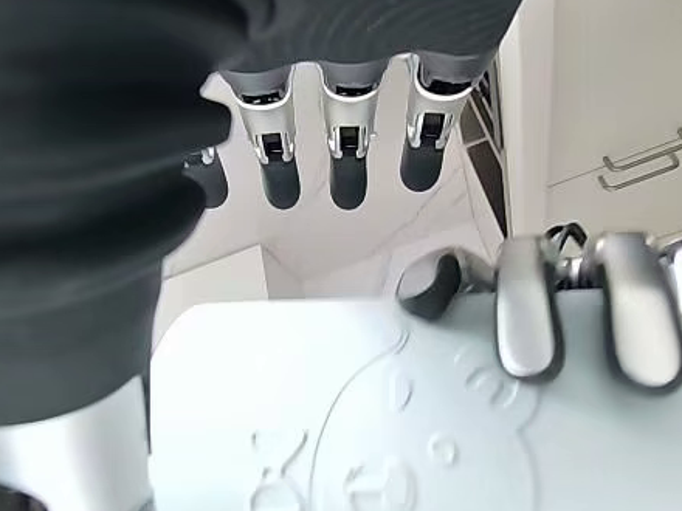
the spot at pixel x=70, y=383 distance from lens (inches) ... 2.5
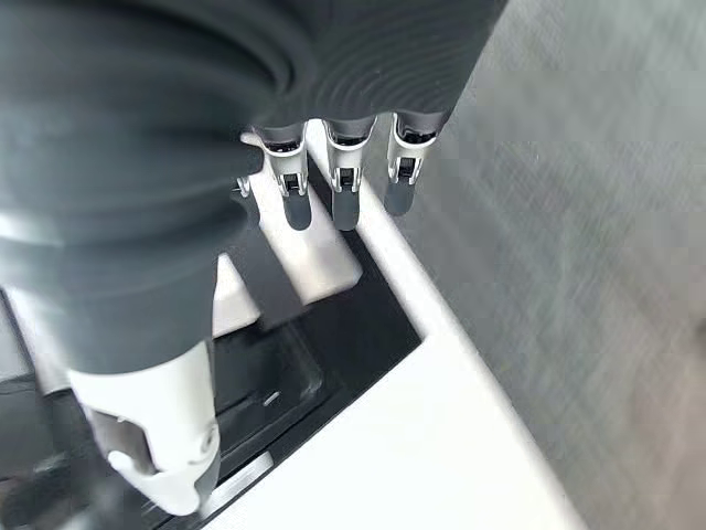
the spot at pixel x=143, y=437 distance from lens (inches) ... 3.0
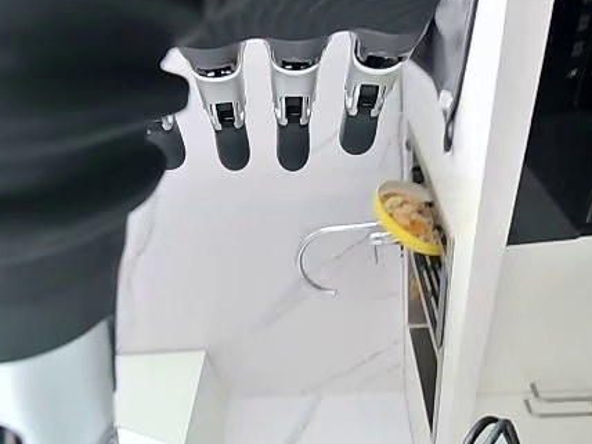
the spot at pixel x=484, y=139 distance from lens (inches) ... 19.2
